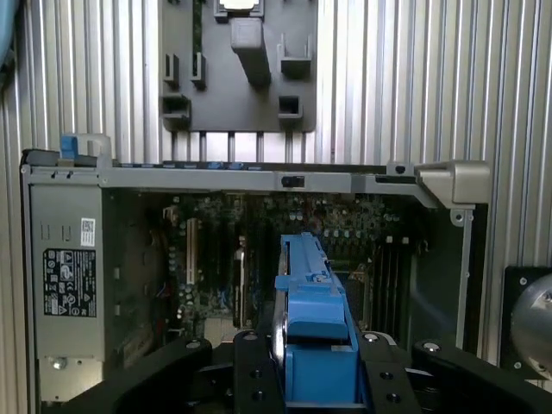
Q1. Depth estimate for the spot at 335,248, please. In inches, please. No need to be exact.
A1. 18 inches

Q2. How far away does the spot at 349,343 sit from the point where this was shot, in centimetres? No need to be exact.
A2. 10 centimetres

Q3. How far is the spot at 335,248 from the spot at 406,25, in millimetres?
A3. 310 millimetres

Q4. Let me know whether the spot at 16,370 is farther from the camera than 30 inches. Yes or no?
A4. no

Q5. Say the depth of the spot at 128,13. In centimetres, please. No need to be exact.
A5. 45 centimetres

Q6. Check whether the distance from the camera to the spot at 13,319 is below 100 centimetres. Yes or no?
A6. yes

